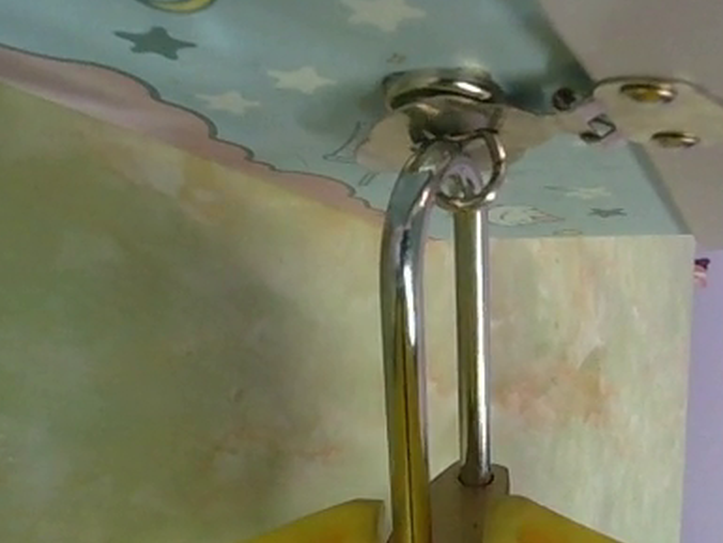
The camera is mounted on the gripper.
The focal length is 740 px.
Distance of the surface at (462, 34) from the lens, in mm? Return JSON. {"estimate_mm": 59}
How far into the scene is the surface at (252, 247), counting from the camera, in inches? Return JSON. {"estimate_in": 4.6}
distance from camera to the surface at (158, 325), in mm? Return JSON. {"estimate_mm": 100}
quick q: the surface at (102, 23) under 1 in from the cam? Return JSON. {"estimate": false}
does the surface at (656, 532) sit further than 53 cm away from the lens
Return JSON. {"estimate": false}
